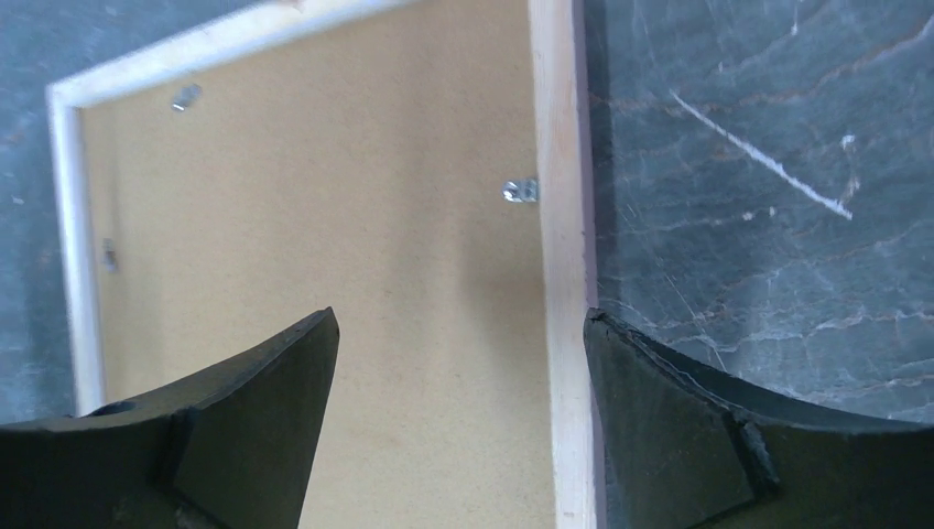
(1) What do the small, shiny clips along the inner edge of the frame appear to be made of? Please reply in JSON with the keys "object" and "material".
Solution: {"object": "small clips", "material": "metal"}
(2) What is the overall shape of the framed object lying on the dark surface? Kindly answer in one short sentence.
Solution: The framed object appears to be rectangular.
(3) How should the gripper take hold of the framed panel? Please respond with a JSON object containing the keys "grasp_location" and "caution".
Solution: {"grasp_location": "one of the raised side rails of the frame, with one finger on each side of the rail", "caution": "avoid the small metal clips and do not press on the flat panel"}
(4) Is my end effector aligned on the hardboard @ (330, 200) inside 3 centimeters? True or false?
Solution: False.
